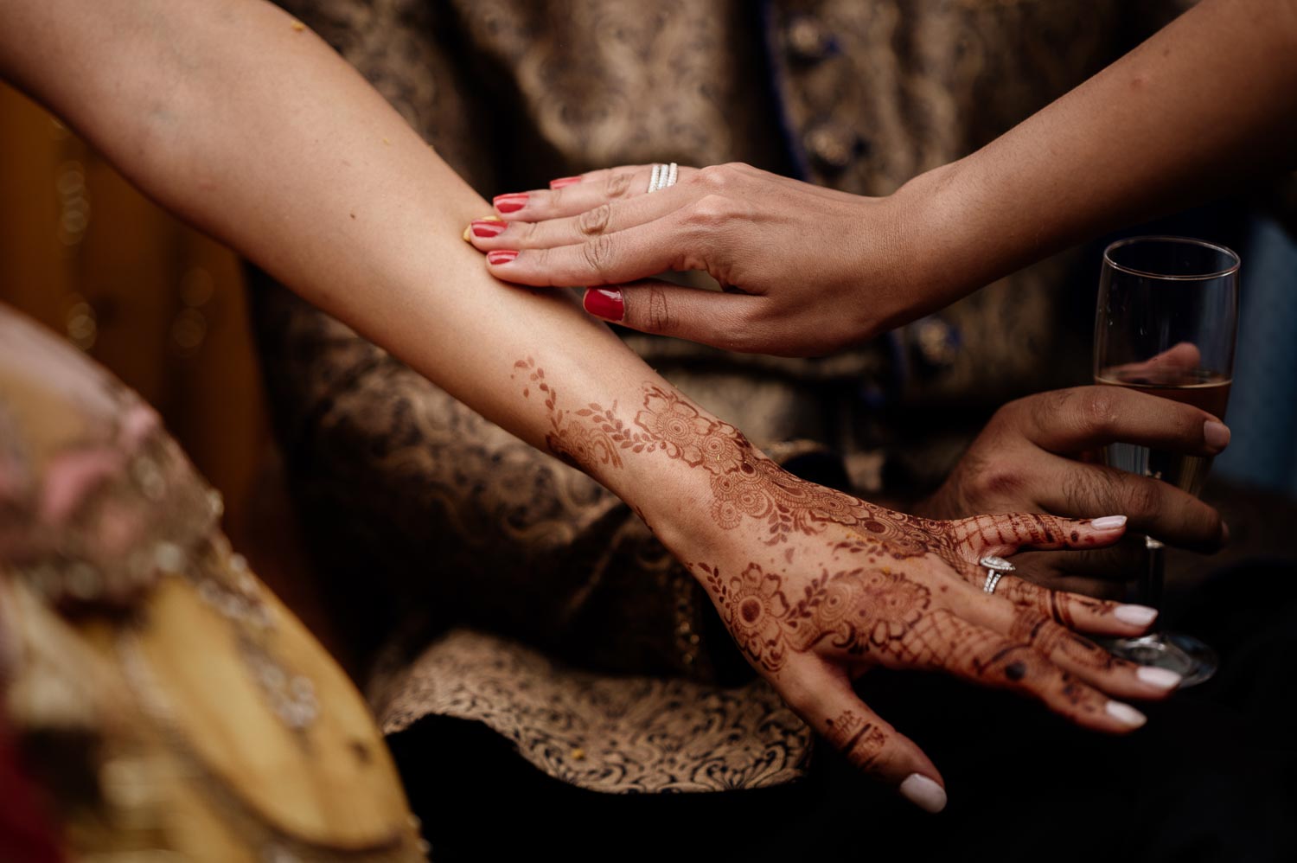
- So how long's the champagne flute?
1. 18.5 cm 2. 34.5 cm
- 1
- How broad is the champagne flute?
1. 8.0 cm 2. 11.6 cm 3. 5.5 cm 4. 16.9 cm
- 3
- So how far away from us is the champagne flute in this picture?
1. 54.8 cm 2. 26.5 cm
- 1
